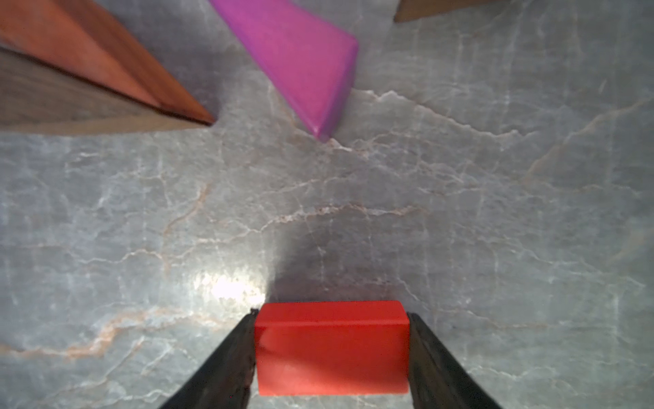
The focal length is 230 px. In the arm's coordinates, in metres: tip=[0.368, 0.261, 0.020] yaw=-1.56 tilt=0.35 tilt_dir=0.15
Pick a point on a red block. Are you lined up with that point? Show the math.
Red block: pixel (330, 348)
Going straight down, the gripper lands at: (328, 331)
Gap right in the picture ≈ 0.001 m
Gap up in the picture ≈ 0.000 m
Picture right, in the arm's axes = (cos(yaw), sin(yaw)) = (cos(-1.56), sin(-1.56)) = (0.011, -1.000)
Picture up, in the arm's axes = (-sin(yaw), cos(yaw)) = (1.000, 0.011)
Move = gap right * picture right + gap up * picture up = 0.001 * (0.011, -1.000) + 0.000 * (1.000, 0.011) = (0.000, -0.001) m
Target = tip + move = (0.368, 0.261) + (0.000, -0.001) = (0.368, 0.260) m
Distance to move = sqrt(0.000^2 + (-0.001)^2) = 0.001 m
Lined up (within 0.02 m)? 0.001 < 0.02, so yes
